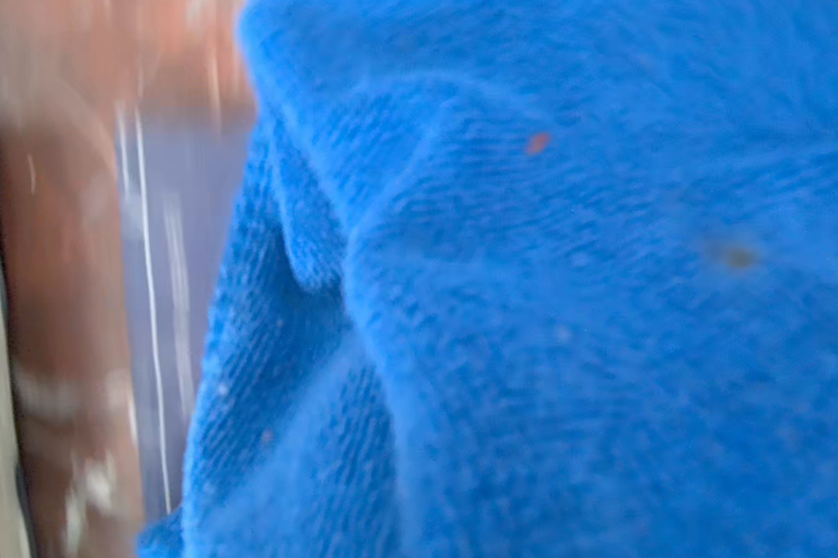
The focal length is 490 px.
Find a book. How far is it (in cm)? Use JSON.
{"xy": [179, 163], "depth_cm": 11.6}
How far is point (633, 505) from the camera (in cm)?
7.2
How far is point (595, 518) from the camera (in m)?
0.071
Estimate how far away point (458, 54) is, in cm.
7.6
